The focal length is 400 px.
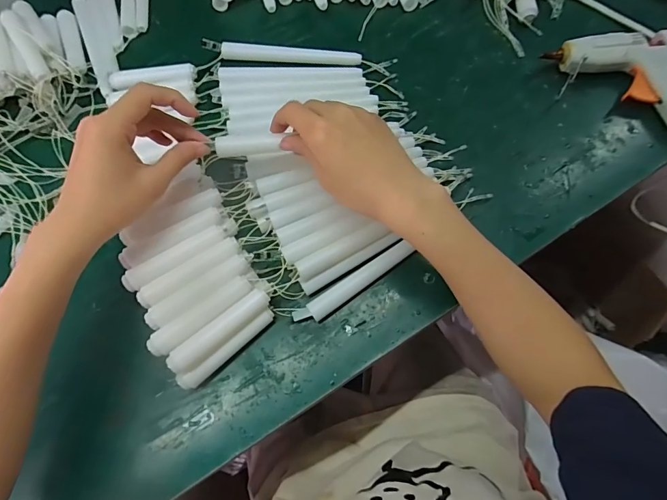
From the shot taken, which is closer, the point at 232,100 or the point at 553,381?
the point at 553,381

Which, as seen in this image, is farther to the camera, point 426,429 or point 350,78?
point 426,429

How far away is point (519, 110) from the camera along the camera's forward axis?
387mm

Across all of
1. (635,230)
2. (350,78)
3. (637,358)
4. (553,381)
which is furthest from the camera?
(635,230)

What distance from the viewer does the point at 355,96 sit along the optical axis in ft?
1.32

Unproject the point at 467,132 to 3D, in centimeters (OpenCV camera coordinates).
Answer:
(13.0, -11.5, 38.3)

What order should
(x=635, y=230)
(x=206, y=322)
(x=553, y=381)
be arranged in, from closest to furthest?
(x=553, y=381) < (x=206, y=322) < (x=635, y=230)

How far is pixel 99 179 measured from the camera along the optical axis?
278 mm

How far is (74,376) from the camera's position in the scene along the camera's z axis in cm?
34.7

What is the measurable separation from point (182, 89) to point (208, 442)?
0.34 meters

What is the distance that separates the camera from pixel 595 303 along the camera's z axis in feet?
3.11

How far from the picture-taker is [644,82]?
1.197ft

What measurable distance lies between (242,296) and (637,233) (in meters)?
0.85

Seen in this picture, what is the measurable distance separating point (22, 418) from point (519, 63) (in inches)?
20.48

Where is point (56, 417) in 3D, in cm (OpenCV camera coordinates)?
(-23.1, 14.0, 33.9)

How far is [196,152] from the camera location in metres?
0.32

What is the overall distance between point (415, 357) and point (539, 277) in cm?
68.2

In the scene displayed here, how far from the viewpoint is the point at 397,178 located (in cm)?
26.5

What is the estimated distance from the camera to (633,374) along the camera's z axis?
2.153 ft

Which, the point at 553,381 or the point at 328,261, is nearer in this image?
the point at 553,381

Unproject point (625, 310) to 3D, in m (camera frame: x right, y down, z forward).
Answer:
(0.649, 0.134, 0.864)

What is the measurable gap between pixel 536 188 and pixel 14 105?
0.54m

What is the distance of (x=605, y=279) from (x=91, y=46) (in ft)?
3.41
